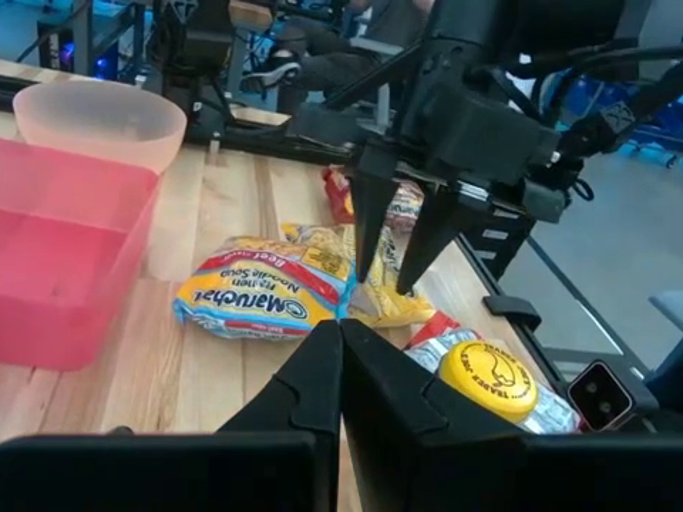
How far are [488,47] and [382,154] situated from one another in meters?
0.087

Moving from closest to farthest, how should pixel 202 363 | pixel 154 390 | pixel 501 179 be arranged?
pixel 501 179 → pixel 154 390 → pixel 202 363

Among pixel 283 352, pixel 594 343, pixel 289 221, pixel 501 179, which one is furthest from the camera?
pixel 594 343

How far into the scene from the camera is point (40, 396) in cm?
27.0

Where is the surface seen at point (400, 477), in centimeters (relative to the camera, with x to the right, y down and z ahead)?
(0.8, 3.1, 6.4)

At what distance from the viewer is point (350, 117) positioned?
0.271 metres

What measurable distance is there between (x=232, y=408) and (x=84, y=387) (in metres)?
0.097

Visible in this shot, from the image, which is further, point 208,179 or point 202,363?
point 208,179

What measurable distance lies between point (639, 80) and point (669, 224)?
4080mm

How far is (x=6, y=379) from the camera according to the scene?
271 millimetres

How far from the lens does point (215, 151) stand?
2.004 ft

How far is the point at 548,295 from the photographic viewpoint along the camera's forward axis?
2328 mm

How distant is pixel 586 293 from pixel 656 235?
1387 mm

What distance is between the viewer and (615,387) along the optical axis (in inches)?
14.47

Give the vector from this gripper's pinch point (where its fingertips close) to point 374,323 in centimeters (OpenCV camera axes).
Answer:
(2.8, 3.9, 29.8)

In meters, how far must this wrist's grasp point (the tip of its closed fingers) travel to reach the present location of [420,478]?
0.054

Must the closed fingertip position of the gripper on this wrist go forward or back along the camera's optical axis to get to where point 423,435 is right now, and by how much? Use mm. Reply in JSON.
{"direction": "back", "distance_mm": 51}

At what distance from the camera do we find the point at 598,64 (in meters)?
0.249

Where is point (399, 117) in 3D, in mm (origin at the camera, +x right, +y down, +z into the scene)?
(35, -86, 291)

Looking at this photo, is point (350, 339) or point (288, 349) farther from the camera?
point (288, 349)

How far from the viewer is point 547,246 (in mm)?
2730

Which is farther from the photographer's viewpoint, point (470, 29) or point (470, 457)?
point (470, 29)

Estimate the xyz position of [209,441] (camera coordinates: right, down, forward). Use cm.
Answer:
(-1.0, 1.4, 3.4)

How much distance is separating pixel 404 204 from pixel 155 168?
286mm

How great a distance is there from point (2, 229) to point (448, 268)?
1.483 feet

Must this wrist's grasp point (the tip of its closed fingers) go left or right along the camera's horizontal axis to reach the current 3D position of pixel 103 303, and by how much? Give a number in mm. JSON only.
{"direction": "left", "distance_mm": 152}

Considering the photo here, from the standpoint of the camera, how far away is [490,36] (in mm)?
275
